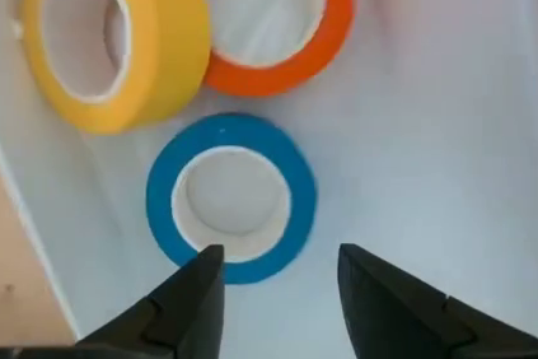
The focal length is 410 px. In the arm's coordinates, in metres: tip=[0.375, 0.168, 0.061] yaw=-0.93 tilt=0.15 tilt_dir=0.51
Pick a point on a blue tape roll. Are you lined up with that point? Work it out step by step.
Blue tape roll: at (232, 197)
Going straight down, the gripper lands at: (264, 207)
Gap right in the image ≈ -0.013 m
Gap up in the image ≈ 0.003 m
Image right, in the arm's axes = (cos(yaw), sin(yaw)) = (cos(-0.93), sin(-0.93)) = (0.598, -0.802)
Image up, in the arm's axes = (-sin(yaw), cos(yaw)) = (0.802, 0.598)
Move = gap right × image right + gap up × image up = -0.013 × (0.598, -0.802) + 0.003 × (0.802, 0.598) = (-0.005, 0.012) m
New position = tip + move = (0.375, 0.168) + (-0.005, 0.012) = (0.370, 0.180) m
Length of the move = √((-0.005)² + 0.012²) = 0.013 m
Lined up (within 0.02 m)? 0.013 < 0.02, so yes
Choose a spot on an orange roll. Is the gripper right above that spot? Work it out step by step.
Orange roll: at (269, 17)
Going straight down, the gripper lands at: (264, 207)
Gap right in the image ≈ 0.001 m
Gap up in the image ≈ 0.068 m
Image right, in the arm's axes = (cos(yaw), sin(yaw)) = (cos(-0.93), sin(-0.93)) = (0.598, -0.802)
Image up, in the arm's axes = (-sin(yaw), cos(yaw)) = (0.802, 0.598)
Move = gap right × image right + gap up × image up = 0.001 × (0.598, -0.802) + 0.068 × (0.802, 0.598) = (0.055, 0.040) m
New position = tip + move = (0.375, 0.168) + (0.055, 0.040) = (0.430, 0.208) m
Length of the move = √(0.055² + 0.040²) = 0.068 m
Lined up (within 0.02 m)? 0.068 ≥ 0.02, so no
